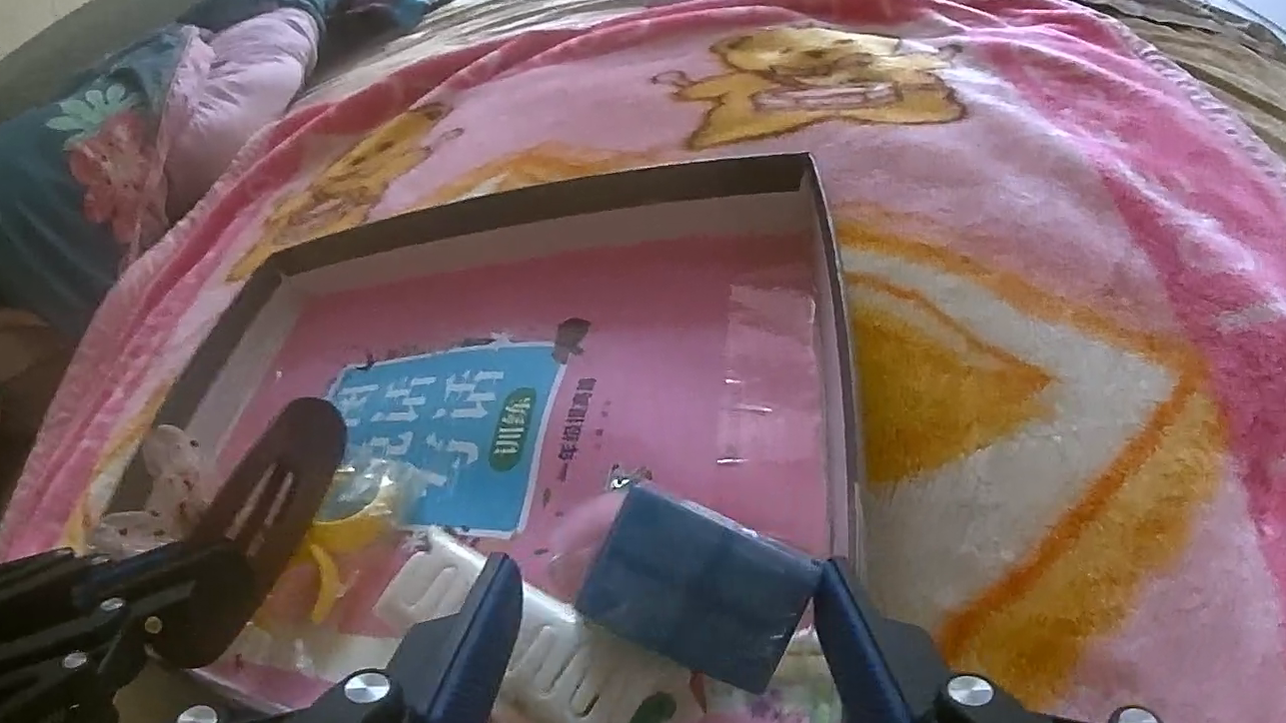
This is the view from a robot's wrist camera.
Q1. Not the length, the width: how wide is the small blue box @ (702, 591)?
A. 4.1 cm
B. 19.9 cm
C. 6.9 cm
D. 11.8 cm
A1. A

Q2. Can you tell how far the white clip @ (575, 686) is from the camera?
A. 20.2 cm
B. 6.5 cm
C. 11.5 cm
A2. C

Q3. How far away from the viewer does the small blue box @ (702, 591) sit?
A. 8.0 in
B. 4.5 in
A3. B

